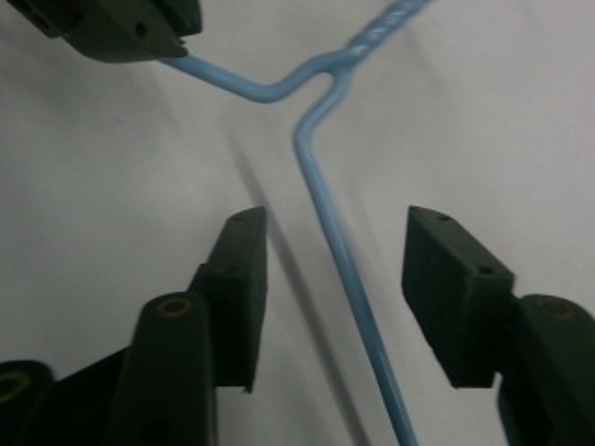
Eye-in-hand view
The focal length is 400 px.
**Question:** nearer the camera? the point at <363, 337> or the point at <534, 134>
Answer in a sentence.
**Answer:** It looks like the point at <363, 337> is nearer.

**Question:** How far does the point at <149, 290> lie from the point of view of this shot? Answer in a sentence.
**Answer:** It's roughly 11 centimetres from the lens.

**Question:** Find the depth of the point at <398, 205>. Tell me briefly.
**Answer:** About 13 centimetres from the camera.

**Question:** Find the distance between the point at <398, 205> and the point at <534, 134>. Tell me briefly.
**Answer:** 6 centimetres

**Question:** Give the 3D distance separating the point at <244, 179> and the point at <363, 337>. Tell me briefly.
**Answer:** About 6 centimetres apart.

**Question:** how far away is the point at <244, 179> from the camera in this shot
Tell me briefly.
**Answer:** 12 centimetres from the camera.

